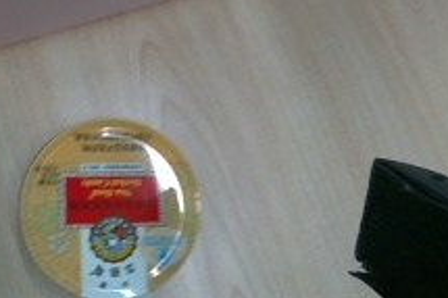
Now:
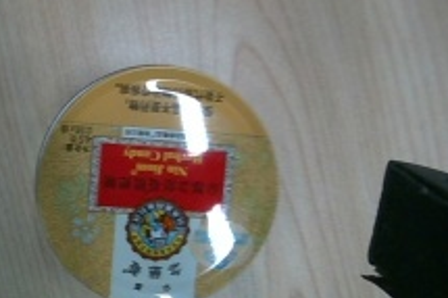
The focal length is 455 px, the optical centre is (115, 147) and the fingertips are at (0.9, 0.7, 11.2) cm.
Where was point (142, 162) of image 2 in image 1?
[96, 189]
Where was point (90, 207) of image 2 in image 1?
[61, 225]
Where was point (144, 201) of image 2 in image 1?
[101, 217]
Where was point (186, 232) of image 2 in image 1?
[135, 238]
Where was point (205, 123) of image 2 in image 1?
[140, 156]
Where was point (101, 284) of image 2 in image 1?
[74, 285]
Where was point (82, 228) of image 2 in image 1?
[56, 242]
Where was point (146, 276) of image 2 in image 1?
[109, 275]
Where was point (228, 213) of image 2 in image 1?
[164, 221]
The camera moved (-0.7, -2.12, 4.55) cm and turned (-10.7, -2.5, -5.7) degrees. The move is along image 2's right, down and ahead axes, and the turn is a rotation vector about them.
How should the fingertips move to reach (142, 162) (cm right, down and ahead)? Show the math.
Match in image 1: (96, 189)
Lens distortion: small
Without the rotation = (96, 189) rotated by (10.7, 2.5, 5.7) degrees = (116, 103)
Parallax in y = 103 − 162 = -59 px
Pixels from centre = 103 − 147 = -44 px
Depth = (focal length × move down − pixels from centre × move ahead) ÷ parallax = (455 × (-2.12) − (-44) × 4.55) ÷ (-59) = (-964.6 − (-200.2)) ÷ (-59) = -764.4 ÷ (-59) = 13.0 cm
Right of the camera = (x − centre x) × depth ÷ focal length = (142 − 115) × 13.0 ÷ 455 = 0.8 cm
Down from the camera = (y − centre y) × depth ÷ focal length = (162 − 147) × 13.0 ÷ 455 = 0.4 cm
From the fingertips = (right, down, depth) − fingertips = (0.8, 0.4, 13.0) − (0.9, 0.7, 11.2) = (-0.1, -0.3, 1.8) cm
Is that point where the fingertips would close? no
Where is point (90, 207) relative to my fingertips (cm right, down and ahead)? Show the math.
Match in image 1: (61, 225)
Lens distortion: small
Without the rotation = (61, 225) rotated by (10.7, 2.5, 5.7) degrees = (78, 135)
Parallax in y = 135 − 207 = -72 px
Pixels from centre = 135 − 147 = -12 px
Depth = (focal length × move down − pixels from centre × move ahead) ÷ parallax = (455 × (-2.12) − (-12) × 4.55) ÷ (-72) = (-964.6 − (-54.6)) ÷ (-72) = -910 ÷ (-72) = 12.6 cm
Right of the camera = (x − centre x) × depth ÷ focal length = (90 − 115) × 12.6 ÷ 455 = -0.7 cm
Down from the camera = (y − centre y) × depth ÷ focal length = (207 − 147) × 12.6 ÷ 455 = 1.7 cm
From the fingertips = (right, down, depth) − fingertips = (-0.7, 1.7, 12.6) − (0.9, 0.7, 11.2) = (-1.6, 1.0, 1.4) cm
Is that point where the fingertips would close? maybe
